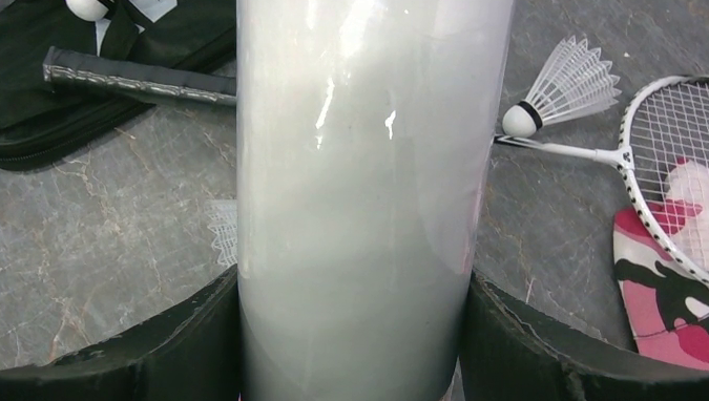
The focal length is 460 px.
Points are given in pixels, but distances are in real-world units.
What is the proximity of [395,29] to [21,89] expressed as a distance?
1.048 ft

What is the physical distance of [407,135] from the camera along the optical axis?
8.9 centimetres

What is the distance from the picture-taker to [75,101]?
315mm

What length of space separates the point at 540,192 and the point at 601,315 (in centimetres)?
10.3

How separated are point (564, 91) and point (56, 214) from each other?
1.213 feet

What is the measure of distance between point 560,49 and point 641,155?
112mm

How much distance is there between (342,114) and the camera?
0.088 m

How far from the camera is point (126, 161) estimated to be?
1.061ft

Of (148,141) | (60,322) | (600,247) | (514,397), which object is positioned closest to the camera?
(514,397)

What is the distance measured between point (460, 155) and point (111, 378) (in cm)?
7.4

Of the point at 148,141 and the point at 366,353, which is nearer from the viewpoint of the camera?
the point at 366,353

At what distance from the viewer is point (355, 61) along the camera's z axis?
0.280 feet

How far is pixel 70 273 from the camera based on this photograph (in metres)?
0.301

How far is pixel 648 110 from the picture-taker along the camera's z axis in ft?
1.237

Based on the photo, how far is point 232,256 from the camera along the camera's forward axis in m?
0.316

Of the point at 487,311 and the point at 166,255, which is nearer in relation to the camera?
the point at 487,311

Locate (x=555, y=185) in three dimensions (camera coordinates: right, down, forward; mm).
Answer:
(159, -12, 358)

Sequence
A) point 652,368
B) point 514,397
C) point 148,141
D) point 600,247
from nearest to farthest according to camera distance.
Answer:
point 652,368
point 514,397
point 148,141
point 600,247

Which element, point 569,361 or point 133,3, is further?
point 133,3

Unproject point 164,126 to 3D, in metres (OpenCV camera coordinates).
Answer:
(-0.138, -0.053, 0.332)

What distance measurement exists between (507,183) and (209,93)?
0.753 ft

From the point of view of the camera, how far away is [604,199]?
1.183 ft

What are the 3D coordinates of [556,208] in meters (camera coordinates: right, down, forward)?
(0.158, 0.006, 0.354)
